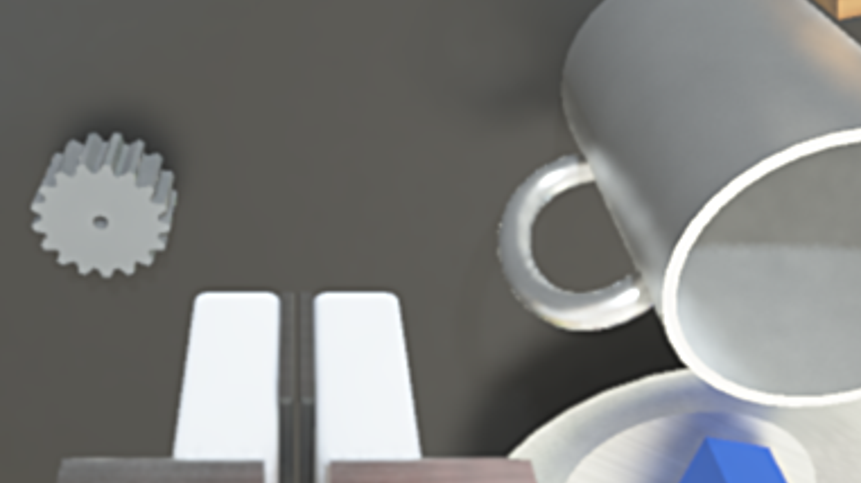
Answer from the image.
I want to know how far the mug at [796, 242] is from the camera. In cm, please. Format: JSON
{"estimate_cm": 30.5}
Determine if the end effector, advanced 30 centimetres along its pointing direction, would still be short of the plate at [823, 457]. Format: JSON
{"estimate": false}
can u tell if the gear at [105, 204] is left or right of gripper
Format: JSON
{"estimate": "left"}
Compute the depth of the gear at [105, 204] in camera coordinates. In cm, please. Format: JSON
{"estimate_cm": 33.7}
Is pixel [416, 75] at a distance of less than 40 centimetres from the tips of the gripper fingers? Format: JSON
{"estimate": true}
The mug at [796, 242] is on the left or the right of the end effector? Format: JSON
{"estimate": "right"}
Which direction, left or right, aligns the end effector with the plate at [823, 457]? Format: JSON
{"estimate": "right"}
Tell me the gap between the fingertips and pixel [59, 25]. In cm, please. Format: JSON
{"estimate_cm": 21.2}
